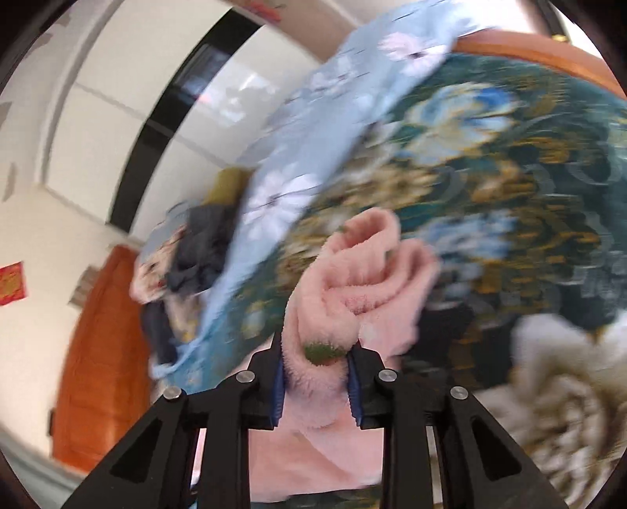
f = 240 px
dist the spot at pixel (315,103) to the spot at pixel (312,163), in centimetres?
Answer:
Around 29.6 centimetres.
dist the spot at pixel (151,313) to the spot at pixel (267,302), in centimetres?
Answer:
Around 52.4 centimetres.
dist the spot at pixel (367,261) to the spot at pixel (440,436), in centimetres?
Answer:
Around 9.8 centimetres.
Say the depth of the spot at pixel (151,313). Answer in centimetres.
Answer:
Around 66.5 centimetres.
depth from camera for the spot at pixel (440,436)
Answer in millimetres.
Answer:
About 56 millimetres from the camera.
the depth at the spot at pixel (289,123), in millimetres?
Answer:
The spot at pixel (289,123) sits about 750 millimetres away.
